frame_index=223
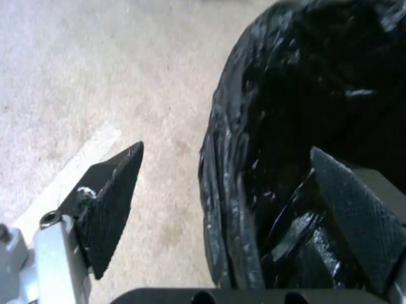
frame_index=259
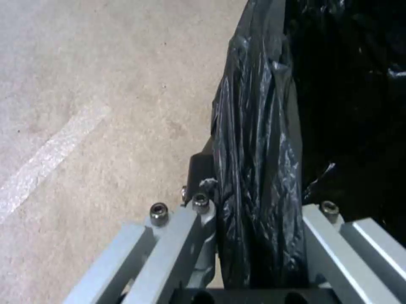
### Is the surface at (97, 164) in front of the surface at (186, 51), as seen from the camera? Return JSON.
{"answer": true}

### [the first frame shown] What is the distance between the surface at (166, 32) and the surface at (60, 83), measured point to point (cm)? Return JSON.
{"answer_cm": 25.1}

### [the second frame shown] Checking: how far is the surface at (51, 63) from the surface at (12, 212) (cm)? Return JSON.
{"answer_cm": 19.4}

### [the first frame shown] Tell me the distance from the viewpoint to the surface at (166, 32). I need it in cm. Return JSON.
{"answer_cm": 50.1}

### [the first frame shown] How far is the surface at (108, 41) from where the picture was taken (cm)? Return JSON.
{"answer_cm": 49.3}

